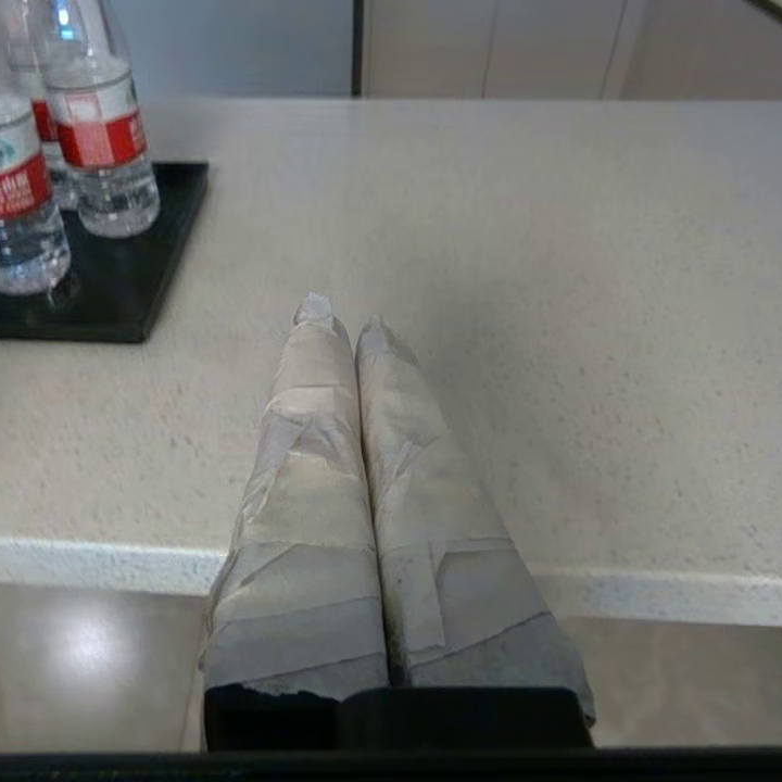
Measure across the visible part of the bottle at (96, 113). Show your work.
Physical span ≈ 5.6 cm
Edge pixels: (57, 124), (137, 103)
Span in the image = √((137 - 57)² + (124 - 103)²) = 83 px
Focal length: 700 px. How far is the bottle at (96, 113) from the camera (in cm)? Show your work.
Distance from the camera = focal length · physical span / span in the image = 700 · 5.6 / 83 = 47.2 cm
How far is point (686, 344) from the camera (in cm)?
43.3
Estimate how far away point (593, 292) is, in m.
0.471
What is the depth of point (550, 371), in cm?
41.5
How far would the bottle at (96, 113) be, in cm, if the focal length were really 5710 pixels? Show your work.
Distance from the camera = focal length · physical span / span in the image = 5710 · 5.6 / 83 = 385.3 cm
